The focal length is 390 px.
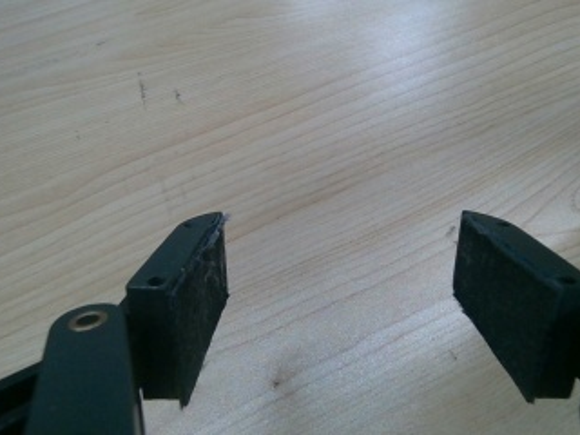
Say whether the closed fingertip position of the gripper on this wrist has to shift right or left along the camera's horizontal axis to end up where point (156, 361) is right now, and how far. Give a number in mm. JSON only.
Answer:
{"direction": "left", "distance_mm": 38}

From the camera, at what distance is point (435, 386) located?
136 millimetres

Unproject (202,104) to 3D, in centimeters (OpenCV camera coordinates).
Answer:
(-5.3, -6.9, 24.0)

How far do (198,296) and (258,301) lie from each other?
82 mm

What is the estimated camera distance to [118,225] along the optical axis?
19.6 centimetres

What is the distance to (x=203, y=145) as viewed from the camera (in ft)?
0.718

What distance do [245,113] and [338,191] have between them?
0.261 feet

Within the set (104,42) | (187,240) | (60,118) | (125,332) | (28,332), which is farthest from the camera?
(104,42)

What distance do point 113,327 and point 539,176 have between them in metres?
0.187

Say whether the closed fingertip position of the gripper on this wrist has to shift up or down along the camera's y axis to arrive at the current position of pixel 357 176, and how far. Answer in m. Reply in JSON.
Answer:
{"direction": "up", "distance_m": 0.027}

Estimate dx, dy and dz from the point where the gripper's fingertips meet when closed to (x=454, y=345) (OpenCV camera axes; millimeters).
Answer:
(47, 40, 30)

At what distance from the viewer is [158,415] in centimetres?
14.4

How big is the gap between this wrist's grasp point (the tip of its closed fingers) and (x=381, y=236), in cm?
6.5

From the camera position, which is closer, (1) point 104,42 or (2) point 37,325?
(2) point 37,325

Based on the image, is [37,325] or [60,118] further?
[60,118]

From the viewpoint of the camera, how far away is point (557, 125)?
0.633ft

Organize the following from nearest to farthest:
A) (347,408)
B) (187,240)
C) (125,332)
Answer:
(125,332) → (187,240) → (347,408)

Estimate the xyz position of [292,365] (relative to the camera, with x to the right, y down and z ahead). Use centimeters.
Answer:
(0.1, 5.5, 14.7)

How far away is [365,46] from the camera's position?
0.820 feet

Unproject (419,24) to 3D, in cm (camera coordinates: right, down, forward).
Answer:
(8.5, -12.7, 25.5)

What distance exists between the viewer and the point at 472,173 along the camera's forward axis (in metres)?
0.184

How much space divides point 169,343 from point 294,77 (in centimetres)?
20.4

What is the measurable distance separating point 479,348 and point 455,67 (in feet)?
0.535

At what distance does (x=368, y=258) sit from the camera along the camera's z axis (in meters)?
0.167

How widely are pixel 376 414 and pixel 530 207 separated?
0.364ft

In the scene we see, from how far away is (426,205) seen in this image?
0.583ft

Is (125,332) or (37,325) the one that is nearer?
(125,332)
